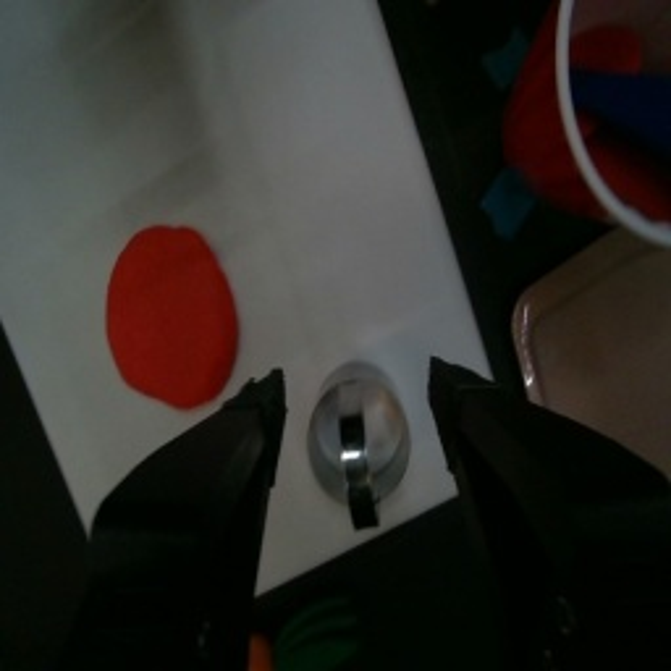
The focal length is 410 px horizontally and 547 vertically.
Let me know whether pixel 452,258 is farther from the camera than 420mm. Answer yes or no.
no

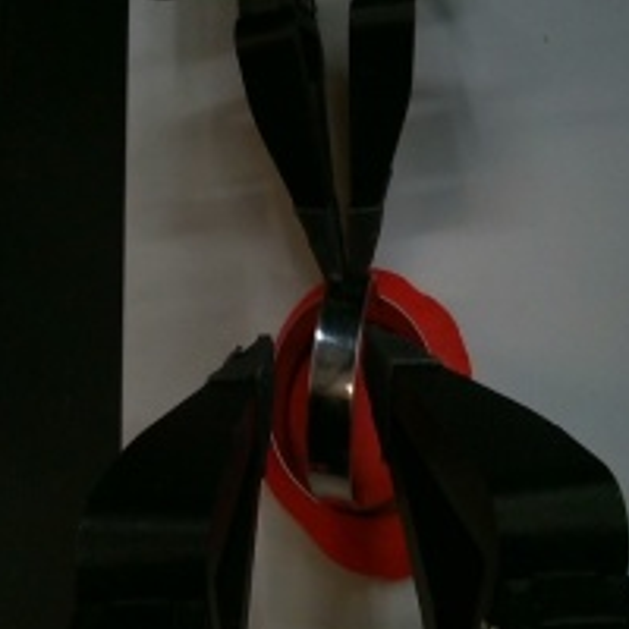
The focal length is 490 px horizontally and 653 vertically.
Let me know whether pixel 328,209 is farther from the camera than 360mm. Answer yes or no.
no

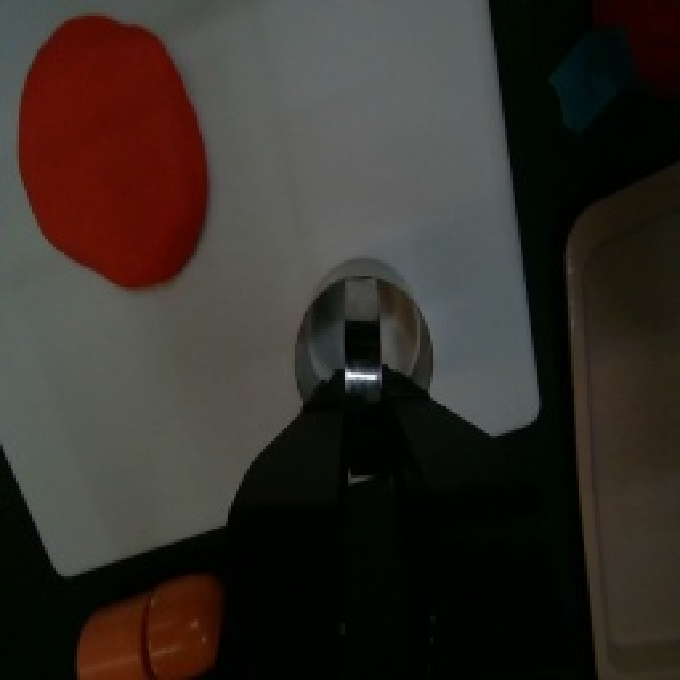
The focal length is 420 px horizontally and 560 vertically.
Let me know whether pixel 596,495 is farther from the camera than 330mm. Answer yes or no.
no

